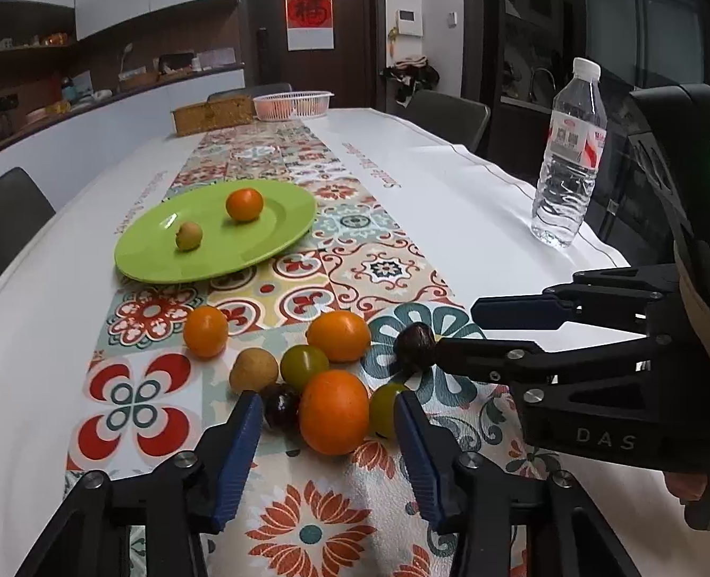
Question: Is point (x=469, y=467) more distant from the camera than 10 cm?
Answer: No.

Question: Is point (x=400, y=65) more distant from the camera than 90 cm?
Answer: Yes.

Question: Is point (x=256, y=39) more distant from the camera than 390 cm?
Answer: No.

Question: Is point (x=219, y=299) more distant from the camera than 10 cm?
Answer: Yes.

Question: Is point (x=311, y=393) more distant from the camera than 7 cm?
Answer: Yes.

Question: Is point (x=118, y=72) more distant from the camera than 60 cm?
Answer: Yes.

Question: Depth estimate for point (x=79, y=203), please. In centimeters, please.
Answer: About 47.1 cm.

